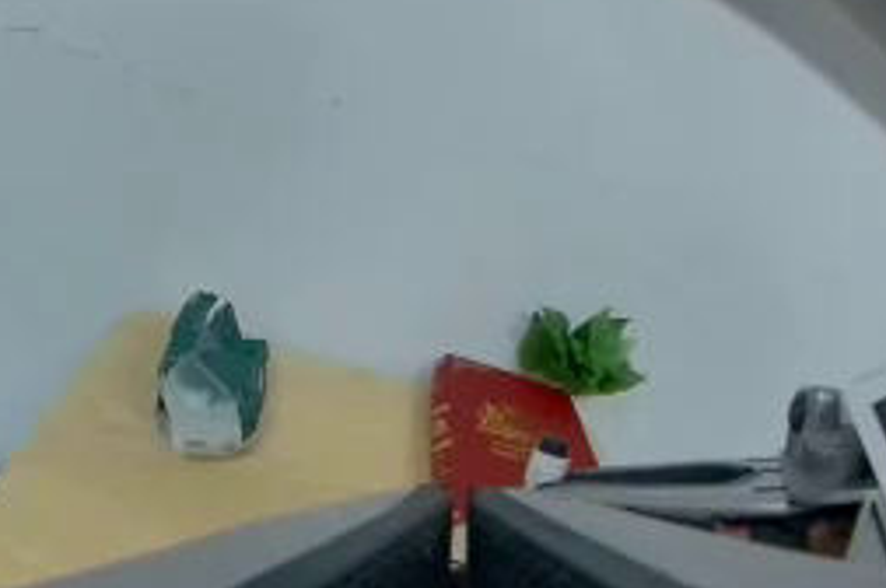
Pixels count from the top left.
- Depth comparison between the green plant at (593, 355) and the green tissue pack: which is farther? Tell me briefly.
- Looks like the green plant.
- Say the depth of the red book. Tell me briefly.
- About 55.6 cm from the camera.
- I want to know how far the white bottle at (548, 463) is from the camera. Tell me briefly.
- Around 21.8 cm.
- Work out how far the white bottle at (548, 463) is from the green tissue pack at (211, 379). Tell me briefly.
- Best guess: 29.4 cm.
